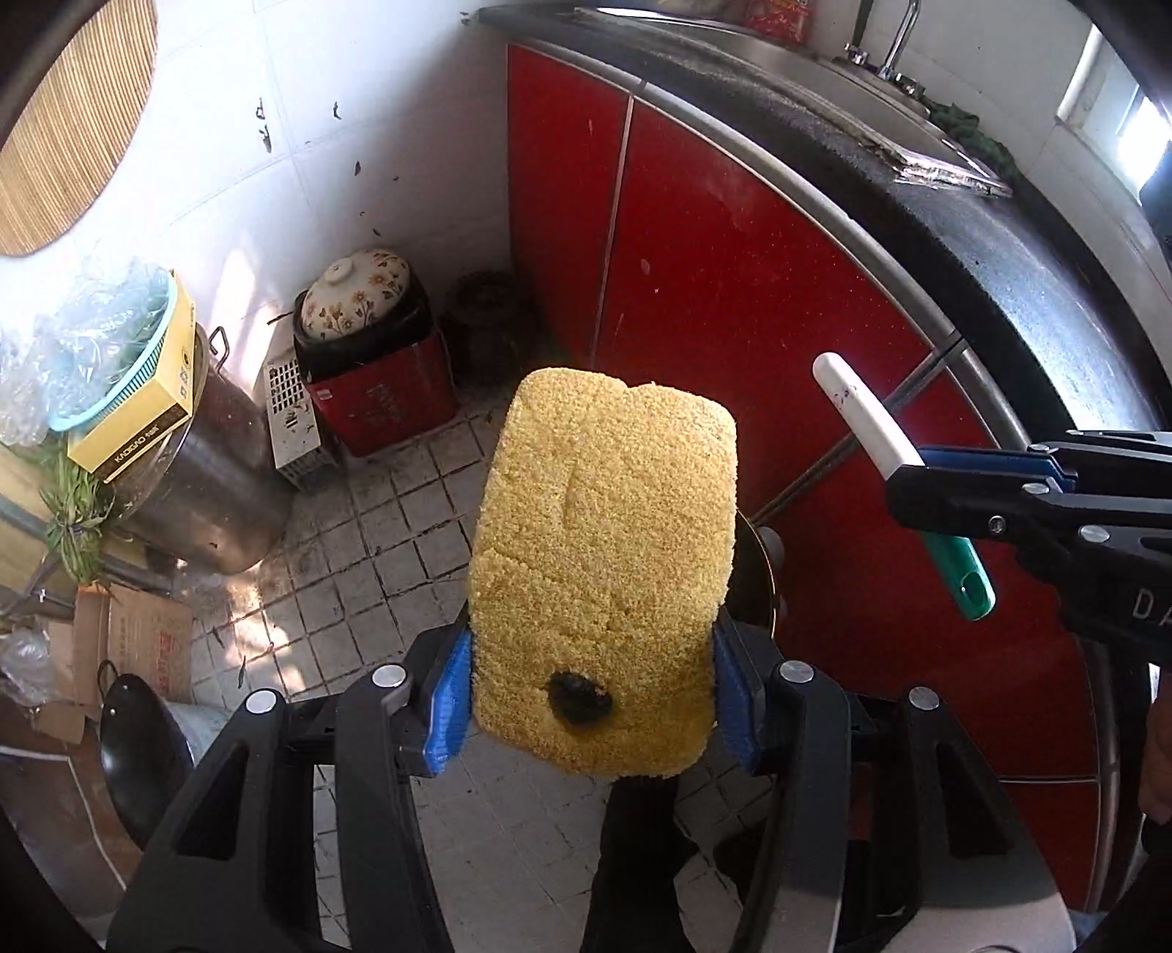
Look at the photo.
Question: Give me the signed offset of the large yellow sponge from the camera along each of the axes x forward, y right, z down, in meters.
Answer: [0.100, 0.004, 0.019]

